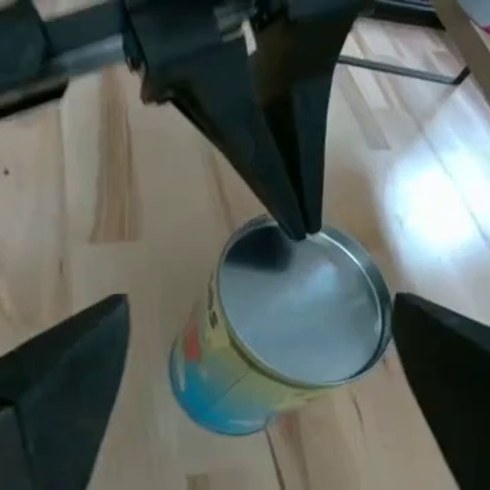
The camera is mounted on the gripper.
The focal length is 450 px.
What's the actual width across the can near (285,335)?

approx. 6.2 cm

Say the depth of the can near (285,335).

approx. 15.1 cm

